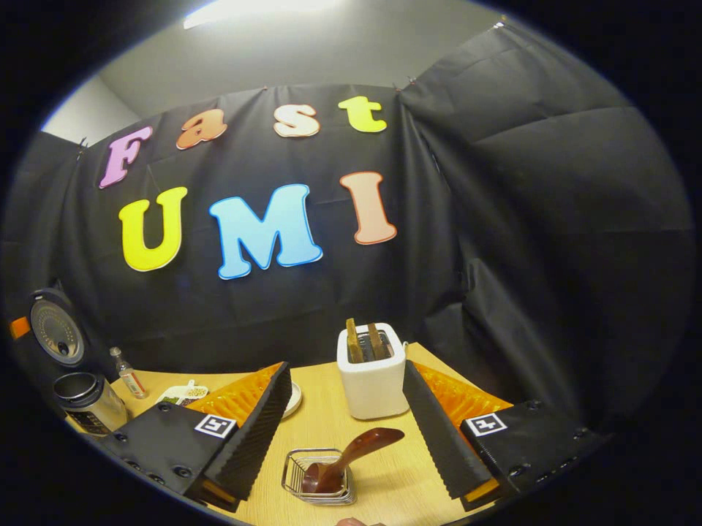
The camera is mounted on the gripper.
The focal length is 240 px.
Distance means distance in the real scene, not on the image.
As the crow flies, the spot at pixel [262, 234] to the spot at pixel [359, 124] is 67.2 cm.
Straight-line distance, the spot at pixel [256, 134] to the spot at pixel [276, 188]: 30.6 cm.
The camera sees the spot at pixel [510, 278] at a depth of 60.9 cm.
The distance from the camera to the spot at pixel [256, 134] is 74.2 cm.
